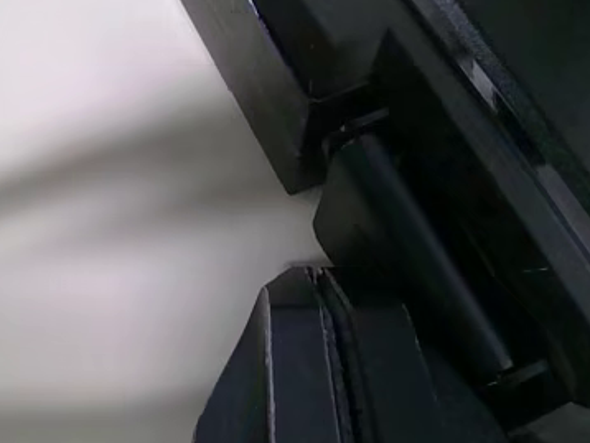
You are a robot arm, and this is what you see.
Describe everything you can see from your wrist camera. A black object with a rounded, hinge-like bar set into a recess along its edge fills the right side of the view, lying at a slant. Dark gripper fingers with worn, lighter edges reach up from the bottom, close to the bar. The surface on the left is pale and plain, with soft grey shadows across it.
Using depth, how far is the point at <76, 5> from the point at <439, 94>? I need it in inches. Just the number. 3.0
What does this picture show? It shows your dark gripper fingertips right by the rounded bar on the edge of a black object, against a pale surface.
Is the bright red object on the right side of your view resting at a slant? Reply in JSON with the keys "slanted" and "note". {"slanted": true, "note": "The object on the right is at a slant, but it is black, not bright red."}
